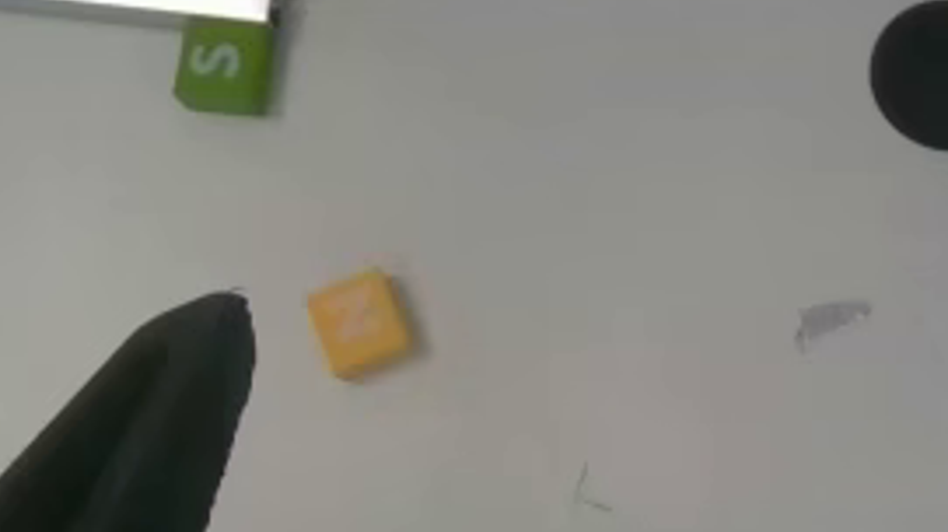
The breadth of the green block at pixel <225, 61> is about 33 millimetres.
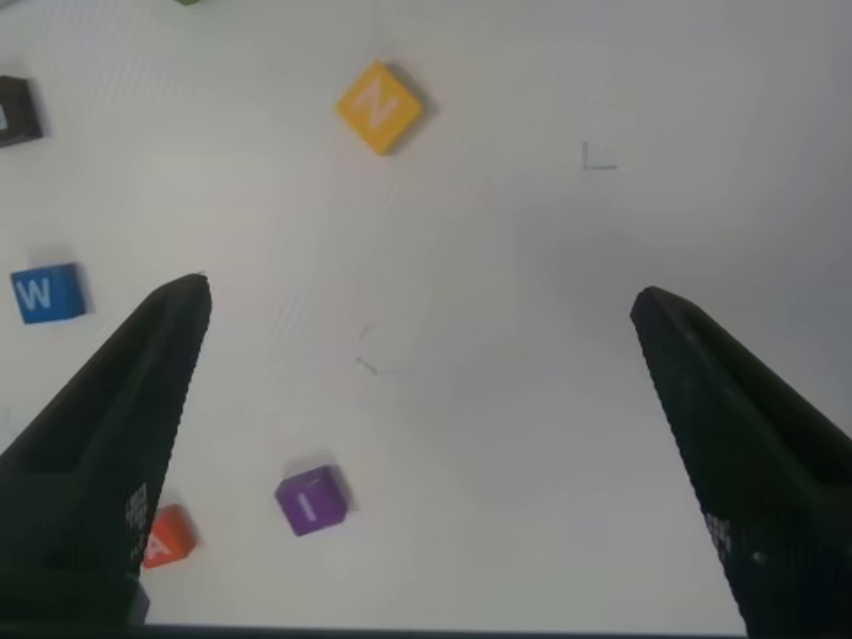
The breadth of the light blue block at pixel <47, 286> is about 34 millimetres.
